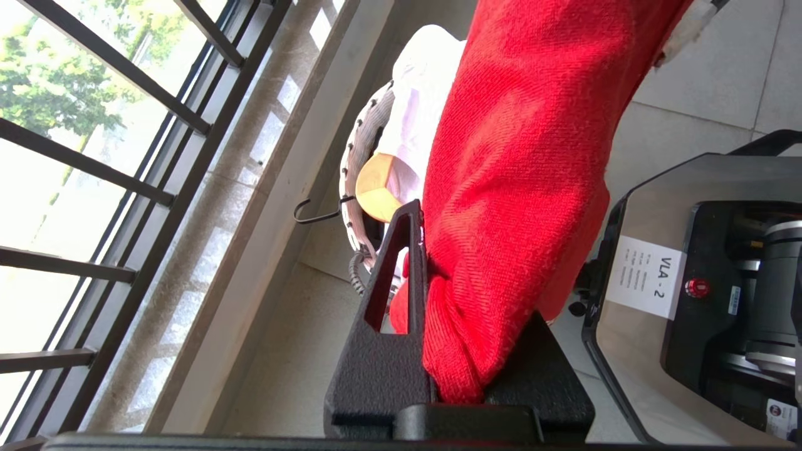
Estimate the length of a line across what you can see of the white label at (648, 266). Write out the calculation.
True size ≈ 10.6 cm
Edges: (637, 309), (654, 243)
Size in pixels = sqrt((654 - 637)^2 + (309 - 243)^2) = 68 px
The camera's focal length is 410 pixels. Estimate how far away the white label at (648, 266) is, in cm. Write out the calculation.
Distance = focal length * true size / size in pixels = 410 * 10.6 / 68 = 63.9 cm
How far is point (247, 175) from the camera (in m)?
0.738
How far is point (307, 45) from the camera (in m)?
0.791
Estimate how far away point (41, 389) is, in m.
0.607
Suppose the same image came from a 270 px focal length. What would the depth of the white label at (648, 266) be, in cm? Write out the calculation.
Distance = focal length * true size / size in pixels = 270 * 10.6 / 68 = 42.1 cm
